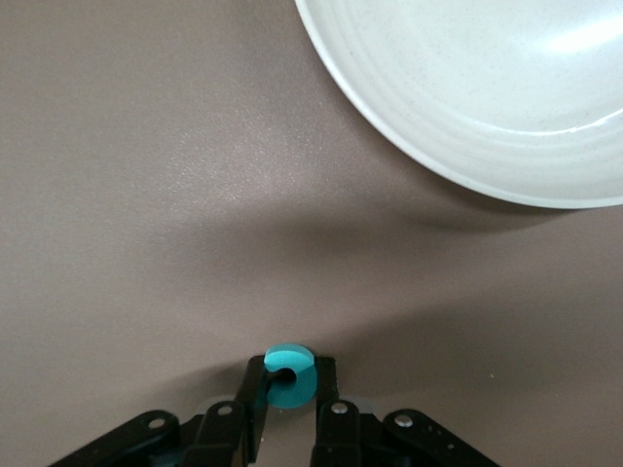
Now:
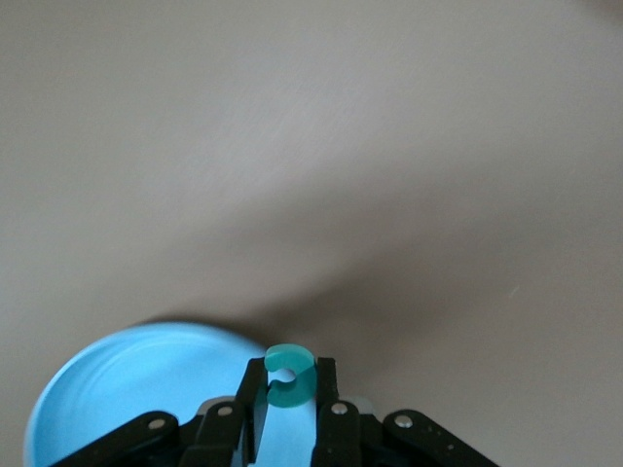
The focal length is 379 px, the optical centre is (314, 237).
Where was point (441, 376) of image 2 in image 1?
out of view
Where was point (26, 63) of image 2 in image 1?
out of view
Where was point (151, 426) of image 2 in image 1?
on the gripper
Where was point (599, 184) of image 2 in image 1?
hidden
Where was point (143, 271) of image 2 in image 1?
out of view
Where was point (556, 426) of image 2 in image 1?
out of view
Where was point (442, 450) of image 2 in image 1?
on the gripper
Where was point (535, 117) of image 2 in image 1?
[232, 318]
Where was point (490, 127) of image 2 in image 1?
[161, 323]
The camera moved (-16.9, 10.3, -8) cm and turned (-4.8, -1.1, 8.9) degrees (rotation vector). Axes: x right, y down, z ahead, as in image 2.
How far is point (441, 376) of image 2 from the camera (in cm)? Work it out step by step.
In image 1: out of view, so can't triangulate
Depth by eye ≈ 27.1 cm
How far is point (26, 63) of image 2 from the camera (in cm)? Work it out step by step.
In image 1: out of view, so can't triangulate
Depth by eye ≈ 23.2 cm
